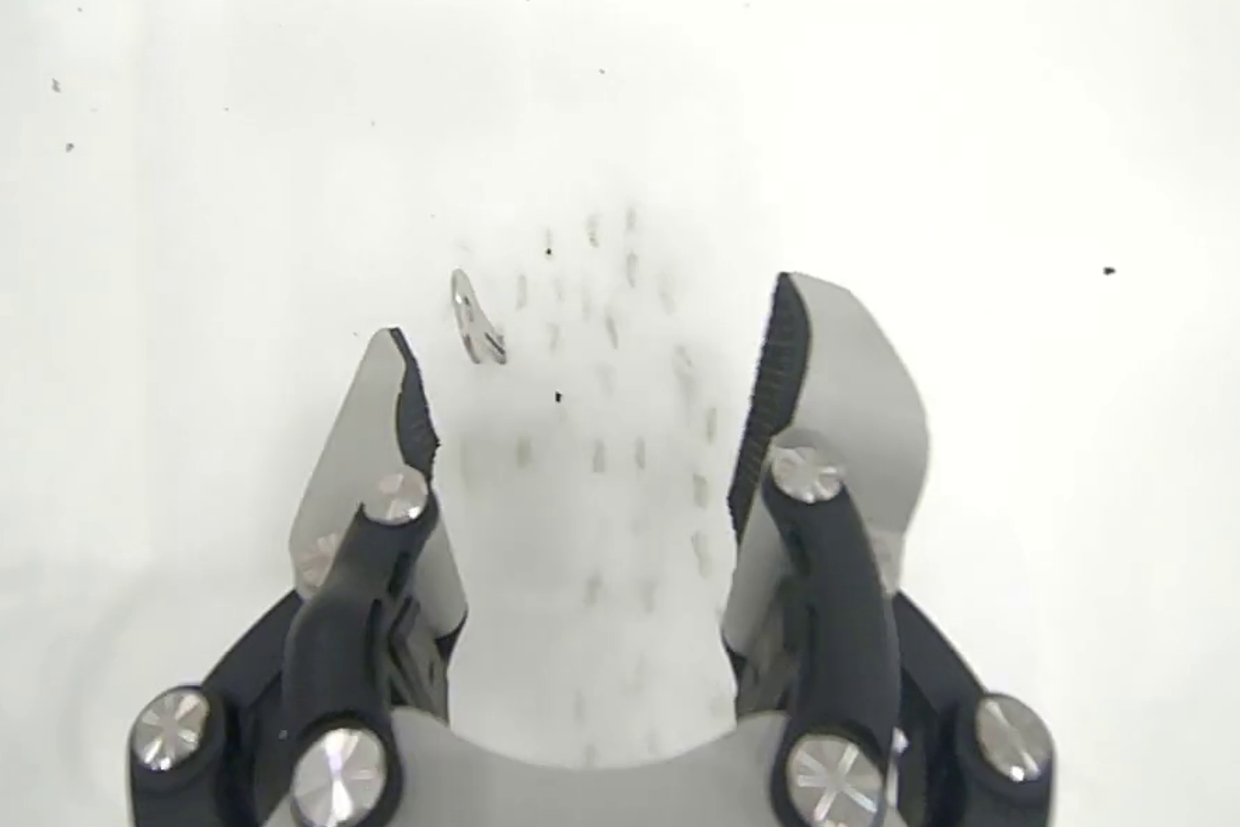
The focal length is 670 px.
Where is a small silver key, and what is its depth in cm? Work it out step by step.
Pixel: (474, 318)
Edges: (450, 284), (496, 363)
Apparent size = sqrt((496 - 450)^2 + (363 - 284)^2) = 91 px
Physical size ≈ 2.2 cm
Distance from the camera = focal length * physical size / apparent size = 670 * 2.2 / 91 = 16.2 cm
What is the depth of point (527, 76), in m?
0.170
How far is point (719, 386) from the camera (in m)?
0.158
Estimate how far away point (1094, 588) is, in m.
0.157
